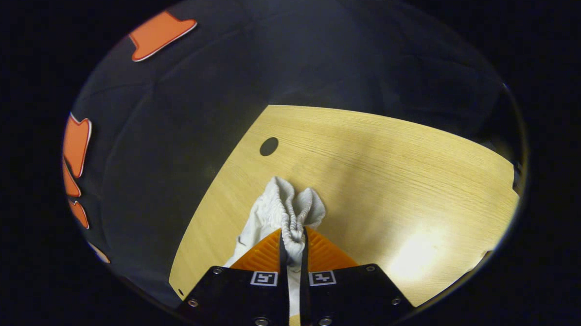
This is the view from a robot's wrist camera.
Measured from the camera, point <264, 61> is 40 centimetres away.
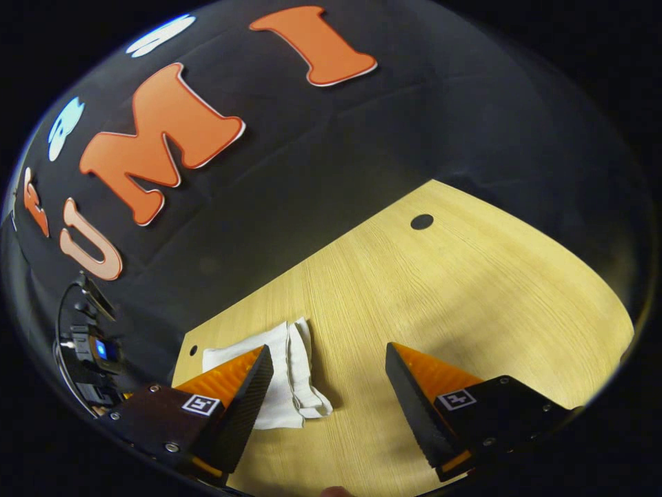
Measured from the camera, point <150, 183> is 35 centimetres away.
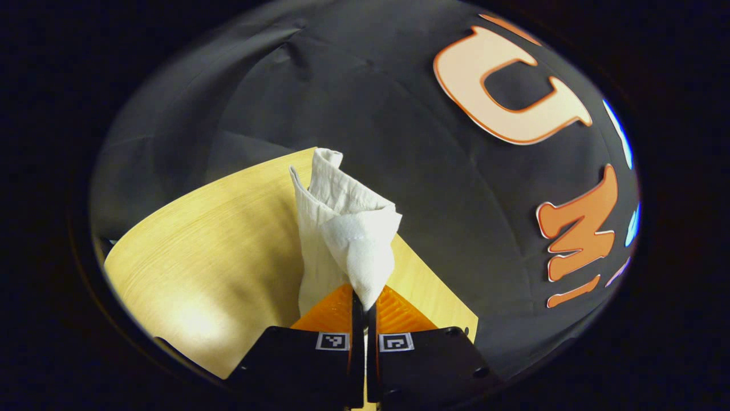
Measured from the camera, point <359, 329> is 8 centimetres away.
